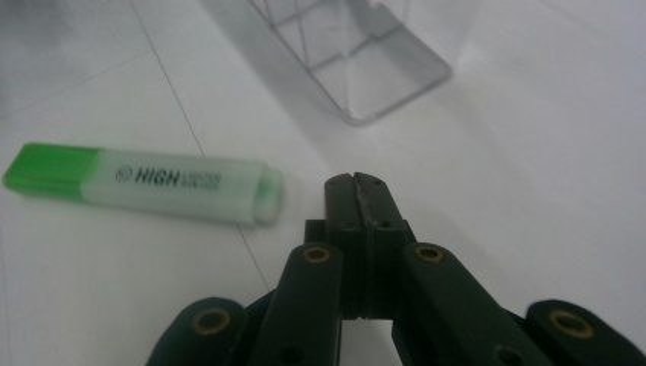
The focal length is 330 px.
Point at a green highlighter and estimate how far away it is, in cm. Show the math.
Position in the image: (145, 183)
Edge pixels: (141, 210), (145, 153)
Size in pixels = sqrt((145 - 141)**2 + (210 - 153)**2) = 57 px
Actual size ~ 2.3 cm
Depth = focal length * actual size / size in pixels = 330 * 2.3 / 57 = 13.3 cm
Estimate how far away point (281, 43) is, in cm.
17.9
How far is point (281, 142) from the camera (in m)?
0.150
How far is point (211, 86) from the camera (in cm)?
17.0
